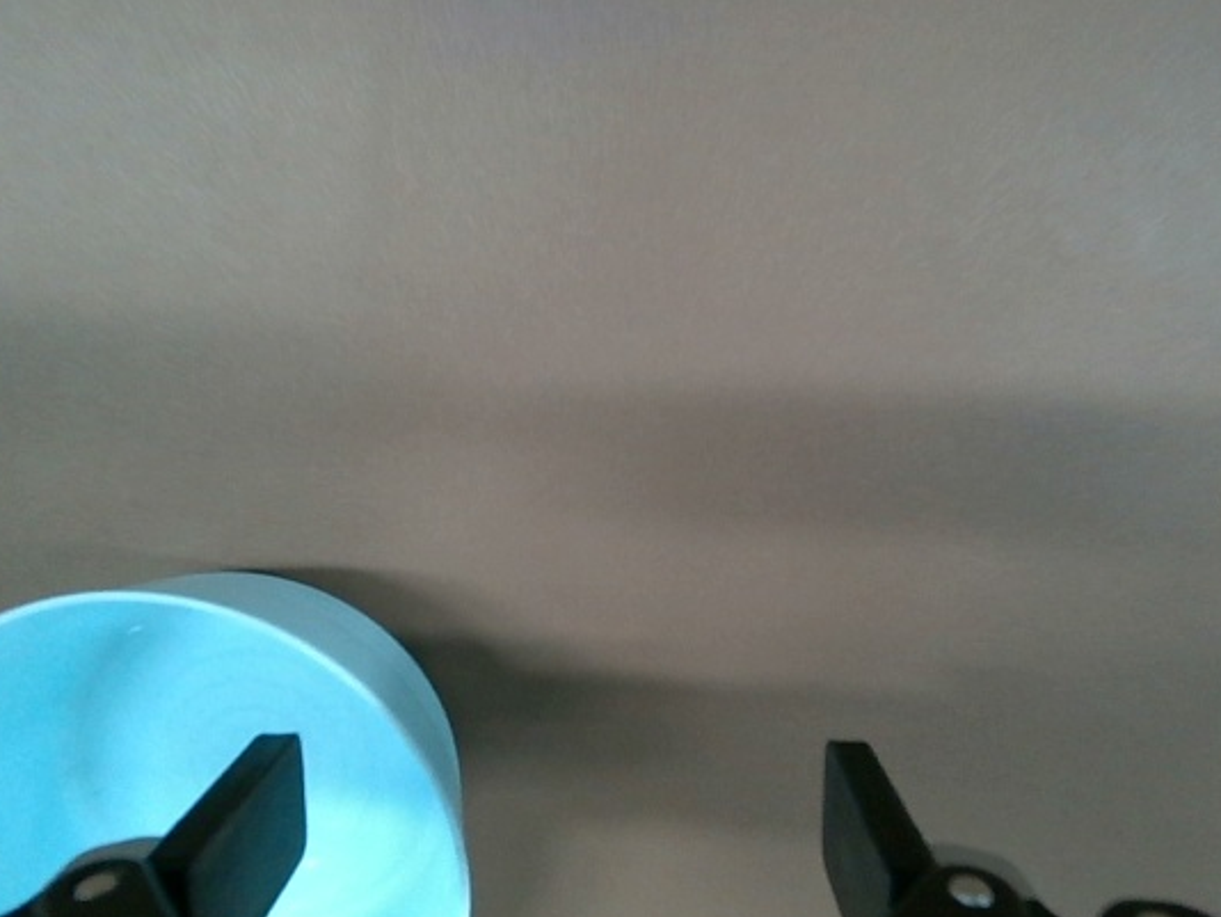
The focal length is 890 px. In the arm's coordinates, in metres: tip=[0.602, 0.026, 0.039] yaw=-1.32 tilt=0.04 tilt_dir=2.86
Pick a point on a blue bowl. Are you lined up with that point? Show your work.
Blue bowl: pixel (67, 726)
Going straight down, the gripper lands at: (585, 668)
Gap right in the picture ≈ -0.118 m
Gap up in the picture ≈ -0.011 m
Picture right, in the arm's axes = (cos(yaw), sin(yaw)) = (cos(-1.32), sin(-1.32)) = (0.248, -0.969)
Picture up, in the arm's axes = (-sin(yaw), cos(yaw)) = (0.969, 0.248)
Move = gap right × picture right + gap up × picture up = -0.118 × (0.248, -0.969) + (-0.011) × (0.969, 0.248) = (-0.040, 0.112) m
New position = tip + move = (0.602, 0.026) + (-0.040, 0.112) = (0.562, 0.138) m
Length of the move = √((-0.040)² + 0.112²) = 0.119 m
Lined up (within 0.02 m)? 0.119 ≥ 0.02, so no
